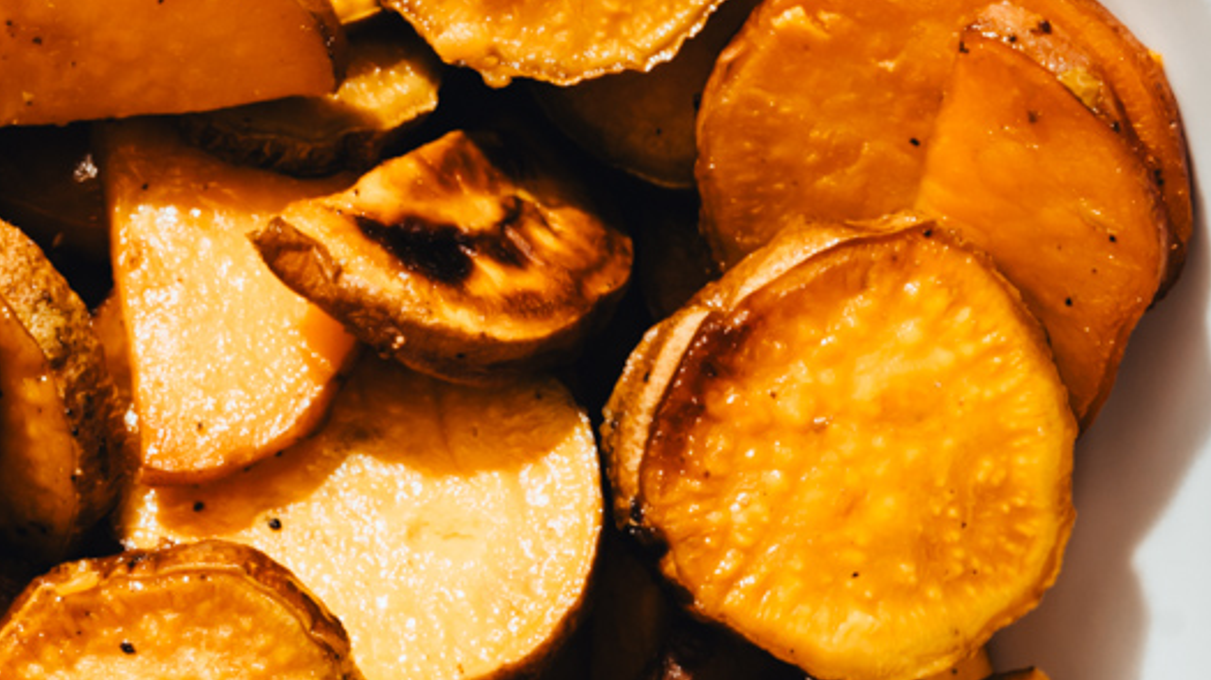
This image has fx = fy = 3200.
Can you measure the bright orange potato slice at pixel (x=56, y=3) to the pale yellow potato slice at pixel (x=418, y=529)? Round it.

7 cm.

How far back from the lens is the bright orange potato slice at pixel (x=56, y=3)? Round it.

33 cm.

